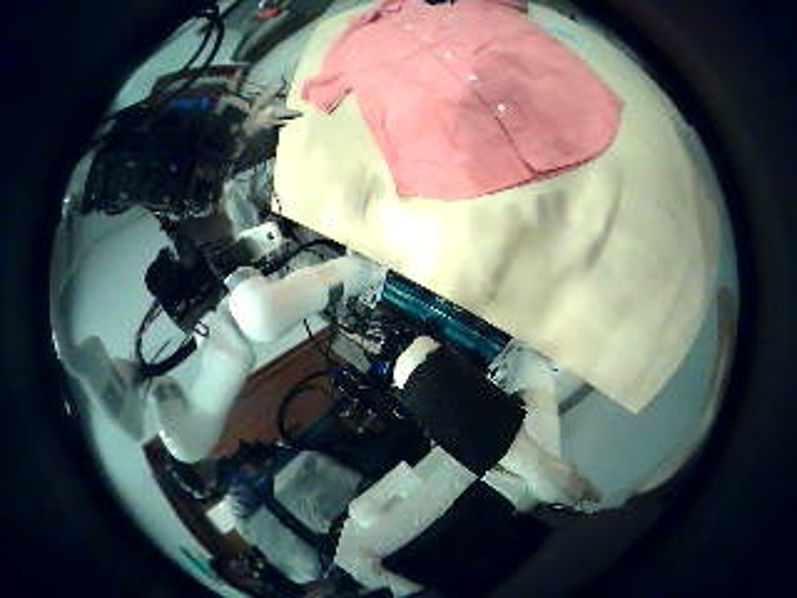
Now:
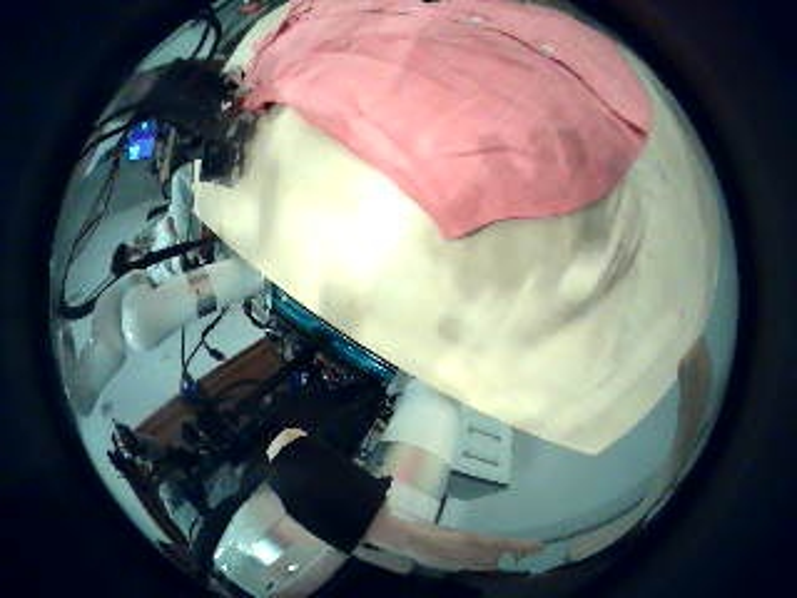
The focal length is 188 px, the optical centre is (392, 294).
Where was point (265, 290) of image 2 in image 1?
[379, 282]
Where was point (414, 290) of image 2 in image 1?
[543, 282]
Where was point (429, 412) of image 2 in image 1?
[542, 369]
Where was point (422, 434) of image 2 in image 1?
[543, 382]
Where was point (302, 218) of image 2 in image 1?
[457, 227]
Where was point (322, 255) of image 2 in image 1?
[473, 256]
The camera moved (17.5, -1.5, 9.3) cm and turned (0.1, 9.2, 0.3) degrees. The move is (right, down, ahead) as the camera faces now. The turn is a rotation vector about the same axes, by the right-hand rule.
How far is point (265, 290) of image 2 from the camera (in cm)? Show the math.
Match in image 1: (379, 282)
Lens distortion: too large to triangulate
Depth by eye ≈ 37.9 cm
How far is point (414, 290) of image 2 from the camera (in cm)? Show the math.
Match in image 1: (543, 282)
Lens distortion: too large to triangulate
Depth by eye ≈ 19.0 cm
